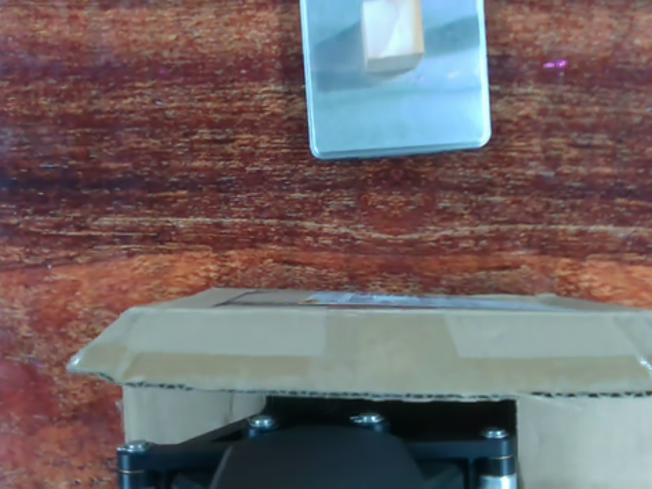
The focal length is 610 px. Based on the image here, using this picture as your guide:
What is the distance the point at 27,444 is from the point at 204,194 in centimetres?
19.7

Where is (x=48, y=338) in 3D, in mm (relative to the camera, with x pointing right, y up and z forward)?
(-177, -60, 390)

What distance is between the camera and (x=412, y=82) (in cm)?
36.1

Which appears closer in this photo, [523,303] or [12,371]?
[523,303]

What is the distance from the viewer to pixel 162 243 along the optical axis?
38.5 cm

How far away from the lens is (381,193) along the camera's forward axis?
37.8 cm

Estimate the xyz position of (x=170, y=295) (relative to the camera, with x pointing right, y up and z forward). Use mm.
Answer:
(-98, -32, 386)

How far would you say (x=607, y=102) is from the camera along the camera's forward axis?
371 millimetres

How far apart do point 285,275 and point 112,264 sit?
0.363 feet

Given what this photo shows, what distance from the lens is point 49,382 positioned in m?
0.391

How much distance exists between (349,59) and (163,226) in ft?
0.502

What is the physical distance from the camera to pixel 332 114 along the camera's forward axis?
0.363 metres

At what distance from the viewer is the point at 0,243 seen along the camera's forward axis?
0.390 m

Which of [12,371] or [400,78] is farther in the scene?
[12,371]

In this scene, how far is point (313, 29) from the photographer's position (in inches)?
14.30

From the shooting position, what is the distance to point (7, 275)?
0.390m

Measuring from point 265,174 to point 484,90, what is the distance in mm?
139

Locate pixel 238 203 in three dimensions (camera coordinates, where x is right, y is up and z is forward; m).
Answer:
(-0.055, 0.026, 0.383)

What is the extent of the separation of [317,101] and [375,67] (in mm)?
40

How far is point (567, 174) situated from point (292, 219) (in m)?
0.168
